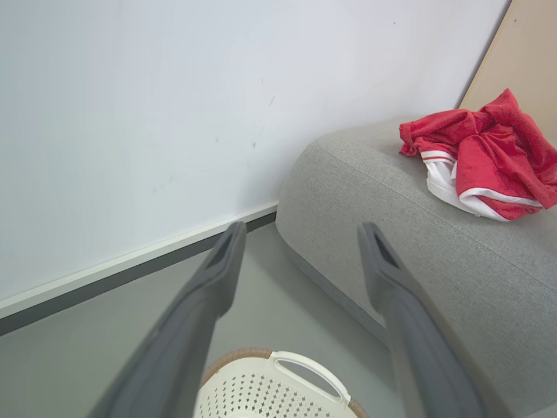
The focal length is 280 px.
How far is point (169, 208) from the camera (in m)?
0.529
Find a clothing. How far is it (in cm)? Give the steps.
Pixel: (491, 158)
Opposite edges: (427, 181), (548, 142)
Span in the image = sqrt((548 - 427)^2 + (181 - 142)^2) = 127 px
Physical span: about 17.3 cm
Depth = focal length * physical span / span in the image = 280 * 17.3 / 127 = 38.1 cm
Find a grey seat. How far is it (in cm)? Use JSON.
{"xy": [514, 276], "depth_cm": 36.4}
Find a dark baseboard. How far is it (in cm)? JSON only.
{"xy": [166, 262], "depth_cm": 58.3}
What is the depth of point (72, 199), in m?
0.397
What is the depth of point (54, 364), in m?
0.409
